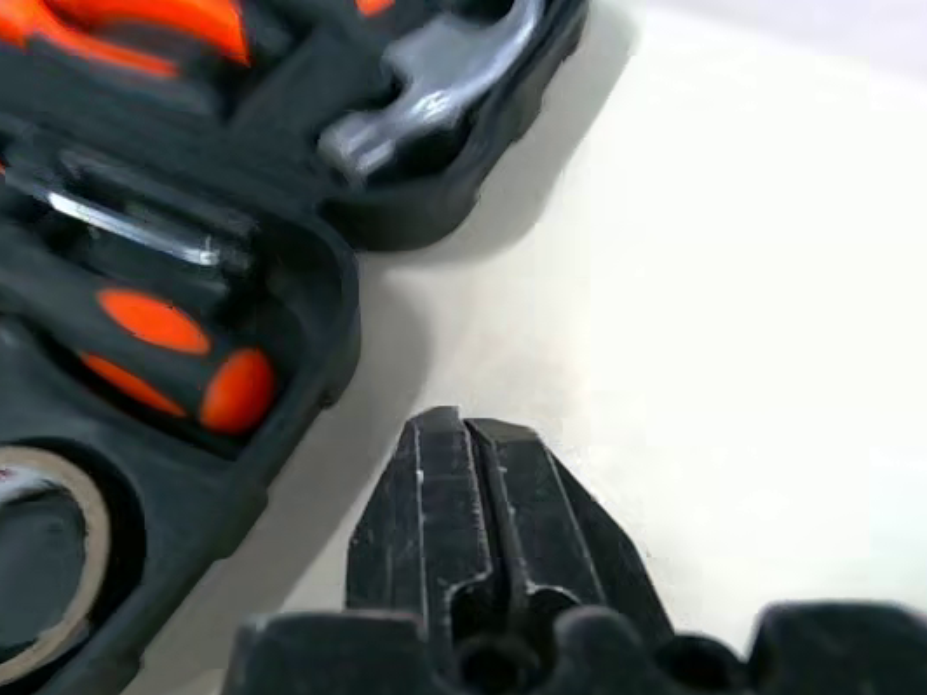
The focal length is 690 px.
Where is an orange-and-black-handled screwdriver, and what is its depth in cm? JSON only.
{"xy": [173, 361], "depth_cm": 16.4}
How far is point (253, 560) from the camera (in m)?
0.156
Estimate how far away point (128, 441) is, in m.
0.158
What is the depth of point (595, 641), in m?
0.061
